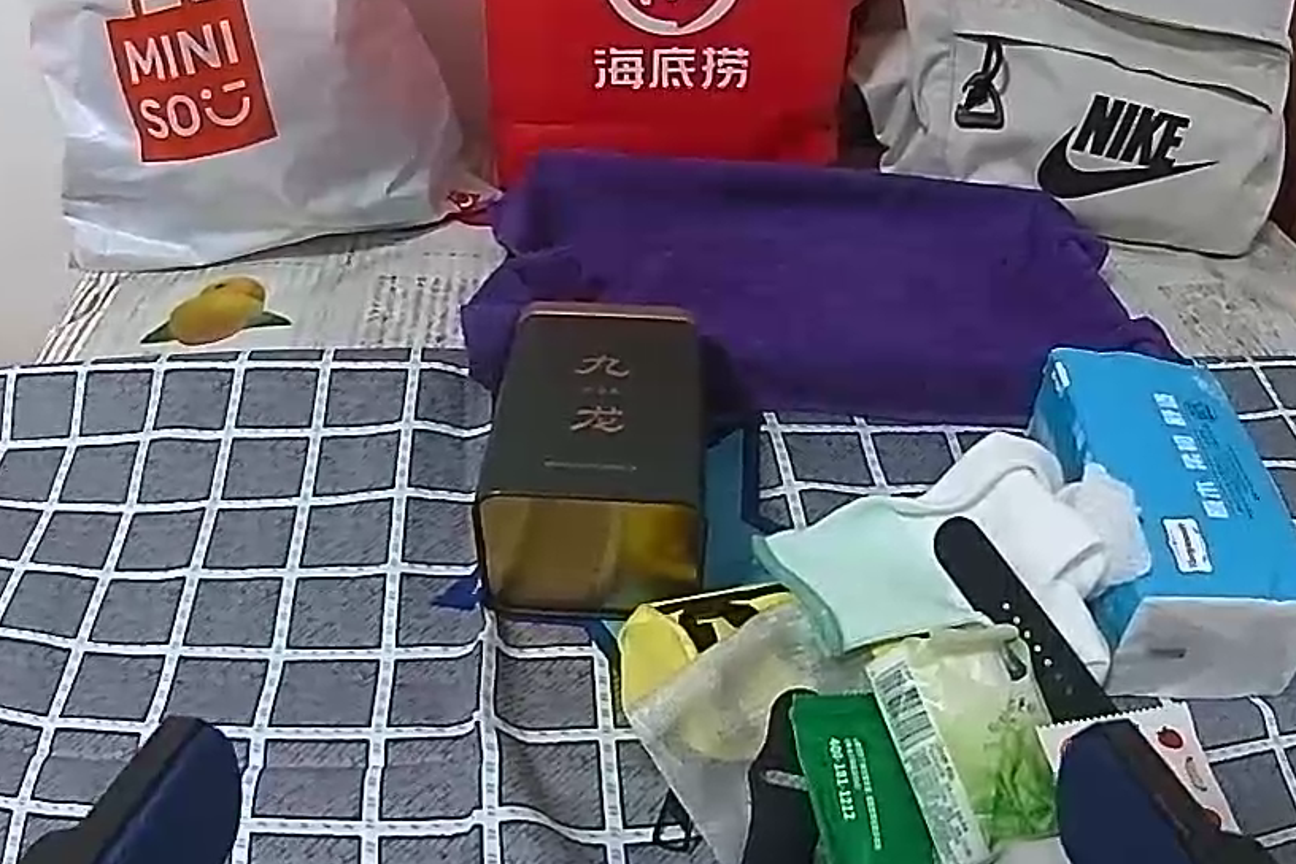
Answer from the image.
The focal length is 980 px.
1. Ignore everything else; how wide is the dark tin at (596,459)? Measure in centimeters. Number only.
7.6
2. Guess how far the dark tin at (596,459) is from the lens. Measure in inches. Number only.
13.2
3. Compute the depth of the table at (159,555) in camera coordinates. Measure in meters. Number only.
0.369
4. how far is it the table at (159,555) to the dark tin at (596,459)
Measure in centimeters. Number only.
19.3
